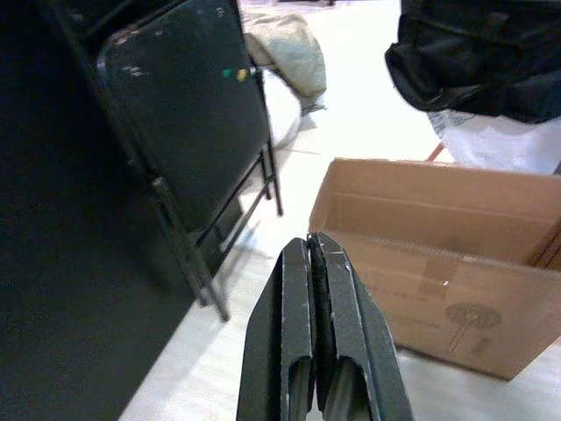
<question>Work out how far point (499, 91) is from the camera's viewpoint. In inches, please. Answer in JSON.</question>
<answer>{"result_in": 27}</answer>
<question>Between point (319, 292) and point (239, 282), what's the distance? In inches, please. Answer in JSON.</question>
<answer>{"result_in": 38}</answer>
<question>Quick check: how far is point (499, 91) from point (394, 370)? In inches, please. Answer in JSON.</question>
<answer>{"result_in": 31}</answer>
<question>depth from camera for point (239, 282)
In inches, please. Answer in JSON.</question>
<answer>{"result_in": 40}</answer>
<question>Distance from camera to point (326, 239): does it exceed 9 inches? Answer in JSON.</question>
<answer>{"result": false}</answer>
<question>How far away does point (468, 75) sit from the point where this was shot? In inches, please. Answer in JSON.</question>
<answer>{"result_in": 29}</answer>
